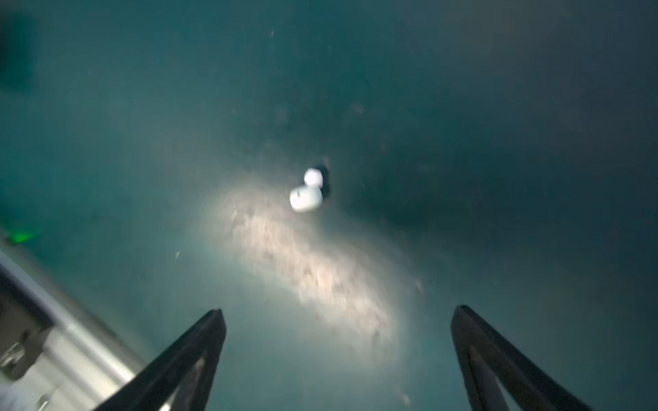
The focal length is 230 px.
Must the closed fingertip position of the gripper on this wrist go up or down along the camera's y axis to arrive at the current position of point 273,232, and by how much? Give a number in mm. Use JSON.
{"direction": "up", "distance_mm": 24}

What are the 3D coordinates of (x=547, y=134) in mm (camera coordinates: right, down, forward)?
(131, -32, 138)

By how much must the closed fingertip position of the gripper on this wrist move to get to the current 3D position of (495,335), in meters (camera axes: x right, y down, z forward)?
(0.050, -0.007, -0.019)

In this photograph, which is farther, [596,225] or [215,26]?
[215,26]

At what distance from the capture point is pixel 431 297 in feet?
0.505

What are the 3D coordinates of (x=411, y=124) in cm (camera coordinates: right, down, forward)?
(5.3, -4.1, 14.9)

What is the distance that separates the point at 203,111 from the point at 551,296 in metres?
0.260

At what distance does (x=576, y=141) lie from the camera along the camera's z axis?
0.136 meters

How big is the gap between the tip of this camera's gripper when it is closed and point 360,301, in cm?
7.2

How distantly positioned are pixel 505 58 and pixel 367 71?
0.082 metres

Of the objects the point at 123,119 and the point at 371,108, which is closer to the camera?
the point at 371,108

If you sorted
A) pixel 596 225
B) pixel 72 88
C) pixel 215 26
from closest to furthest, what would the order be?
pixel 596 225 → pixel 215 26 → pixel 72 88

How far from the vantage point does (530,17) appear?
135 mm

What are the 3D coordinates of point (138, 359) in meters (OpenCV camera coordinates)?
(-0.160, 0.131, 0.193)

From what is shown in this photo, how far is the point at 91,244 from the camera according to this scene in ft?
0.631

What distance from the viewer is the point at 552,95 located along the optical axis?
0.447ft

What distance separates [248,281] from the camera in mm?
173

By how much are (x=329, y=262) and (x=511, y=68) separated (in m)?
0.161

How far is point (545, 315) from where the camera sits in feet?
0.475

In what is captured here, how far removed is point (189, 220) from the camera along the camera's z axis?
0.177 meters

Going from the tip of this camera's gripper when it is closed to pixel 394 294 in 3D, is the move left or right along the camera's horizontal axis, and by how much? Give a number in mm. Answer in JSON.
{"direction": "right", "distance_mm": 40}

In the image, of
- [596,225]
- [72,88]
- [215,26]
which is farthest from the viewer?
[72,88]

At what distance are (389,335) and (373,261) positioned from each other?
50 mm

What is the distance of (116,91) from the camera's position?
17.9 centimetres

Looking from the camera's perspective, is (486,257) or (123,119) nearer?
(486,257)

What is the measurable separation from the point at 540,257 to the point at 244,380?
0.733 ft

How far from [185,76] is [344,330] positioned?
20.8 cm
